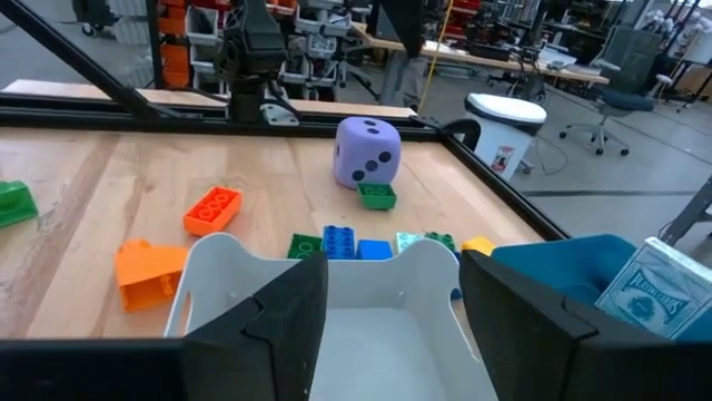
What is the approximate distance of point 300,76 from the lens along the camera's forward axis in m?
2.115

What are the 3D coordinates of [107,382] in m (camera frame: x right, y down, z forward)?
(-0.025, 0.018, 0.035)

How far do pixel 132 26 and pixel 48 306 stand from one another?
2.506m

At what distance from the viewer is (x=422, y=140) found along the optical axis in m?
0.696

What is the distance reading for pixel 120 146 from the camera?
0.482 meters

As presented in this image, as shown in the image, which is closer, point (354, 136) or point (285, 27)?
point (354, 136)

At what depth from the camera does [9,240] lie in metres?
0.319

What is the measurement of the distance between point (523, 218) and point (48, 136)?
0.657 m

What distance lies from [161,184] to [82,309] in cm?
18.8

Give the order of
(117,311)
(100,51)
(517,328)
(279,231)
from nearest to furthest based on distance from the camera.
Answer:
(517,328) → (117,311) → (279,231) → (100,51)

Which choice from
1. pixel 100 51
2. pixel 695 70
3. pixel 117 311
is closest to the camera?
pixel 117 311

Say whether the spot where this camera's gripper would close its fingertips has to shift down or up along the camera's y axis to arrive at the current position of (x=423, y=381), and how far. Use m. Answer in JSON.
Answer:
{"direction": "down", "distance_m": 0.119}

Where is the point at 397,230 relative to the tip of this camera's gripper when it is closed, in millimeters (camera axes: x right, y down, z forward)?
(38, 15, 331)

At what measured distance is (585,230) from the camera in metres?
2.240

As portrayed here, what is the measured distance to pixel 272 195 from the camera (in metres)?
0.453

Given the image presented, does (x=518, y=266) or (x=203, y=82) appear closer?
(x=518, y=266)

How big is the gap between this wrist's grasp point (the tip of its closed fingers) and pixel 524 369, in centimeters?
4.7

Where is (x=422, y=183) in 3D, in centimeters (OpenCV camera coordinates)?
(9.9, -2.9, 55.3)

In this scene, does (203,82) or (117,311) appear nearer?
(117,311)

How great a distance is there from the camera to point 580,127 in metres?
3.877

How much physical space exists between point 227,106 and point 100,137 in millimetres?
183

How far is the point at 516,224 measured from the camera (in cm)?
50.1

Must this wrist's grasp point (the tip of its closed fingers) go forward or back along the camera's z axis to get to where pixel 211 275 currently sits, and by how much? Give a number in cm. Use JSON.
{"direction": "forward", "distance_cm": 15.2}

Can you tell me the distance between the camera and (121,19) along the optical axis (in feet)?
7.092

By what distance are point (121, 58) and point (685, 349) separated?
12.037 ft

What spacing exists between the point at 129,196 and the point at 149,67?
94.85 inches

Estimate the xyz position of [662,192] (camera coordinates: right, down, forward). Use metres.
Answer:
(2.582, -0.087, 3.016)
